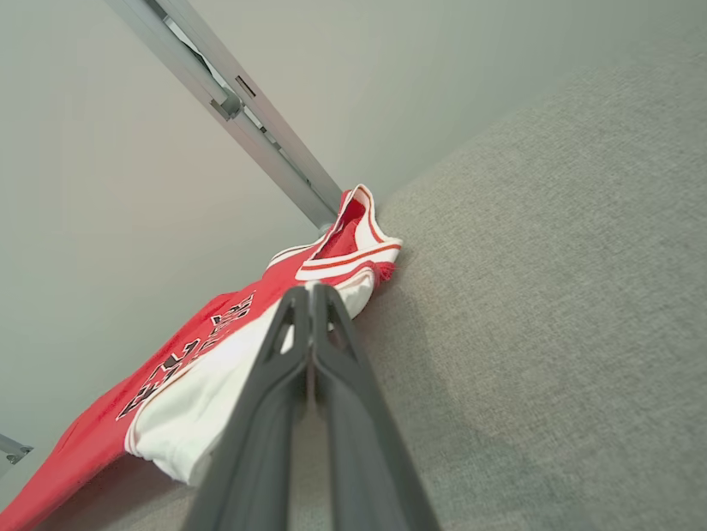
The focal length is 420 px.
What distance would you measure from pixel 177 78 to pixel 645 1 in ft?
2.033

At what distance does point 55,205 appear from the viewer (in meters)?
0.620

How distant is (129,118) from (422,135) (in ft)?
1.396

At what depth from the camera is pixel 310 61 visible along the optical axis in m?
0.561

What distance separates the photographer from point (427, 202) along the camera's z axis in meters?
0.329

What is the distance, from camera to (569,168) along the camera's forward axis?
0.849 ft

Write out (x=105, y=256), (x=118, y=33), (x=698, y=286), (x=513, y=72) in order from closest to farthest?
(x=698, y=286) < (x=118, y=33) < (x=513, y=72) < (x=105, y=256)

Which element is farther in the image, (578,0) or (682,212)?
(578,0)

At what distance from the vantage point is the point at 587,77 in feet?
1.048

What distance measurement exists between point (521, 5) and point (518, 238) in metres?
0.467

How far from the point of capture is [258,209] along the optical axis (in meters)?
0.674

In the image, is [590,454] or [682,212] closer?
[590,454]

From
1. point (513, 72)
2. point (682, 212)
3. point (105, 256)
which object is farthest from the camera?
point (105, 256)

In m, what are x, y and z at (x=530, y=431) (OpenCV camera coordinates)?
(0.067, 0.063, 0.169)

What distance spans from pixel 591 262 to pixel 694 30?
199 mm

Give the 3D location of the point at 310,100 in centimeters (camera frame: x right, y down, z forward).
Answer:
(-6.0, -23.1, 59.0)

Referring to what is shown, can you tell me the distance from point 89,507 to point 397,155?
0.569 metres

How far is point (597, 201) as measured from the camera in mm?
228

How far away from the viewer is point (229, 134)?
0.601 m

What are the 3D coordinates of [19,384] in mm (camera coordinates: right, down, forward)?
(-724, 262, 825)

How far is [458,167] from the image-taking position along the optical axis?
1.129 feet

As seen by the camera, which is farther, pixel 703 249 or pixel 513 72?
pixel 513 72

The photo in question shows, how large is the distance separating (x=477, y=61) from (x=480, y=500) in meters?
0.574
